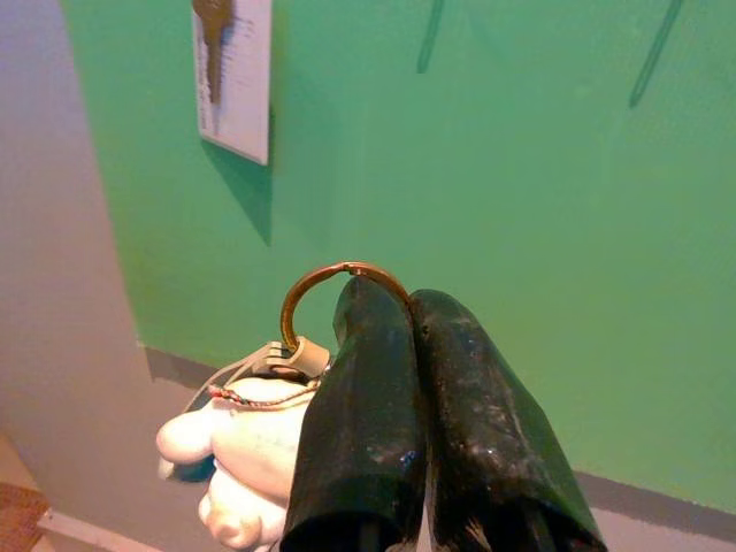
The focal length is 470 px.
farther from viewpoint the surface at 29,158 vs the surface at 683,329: The surface at 29,158.
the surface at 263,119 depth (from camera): 233 mm.
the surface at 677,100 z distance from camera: 210 mm.
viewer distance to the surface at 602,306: 270 mm.
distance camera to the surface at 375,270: 110 mm.
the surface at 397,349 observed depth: 69 mm.
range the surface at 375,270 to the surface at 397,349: 43 mm.
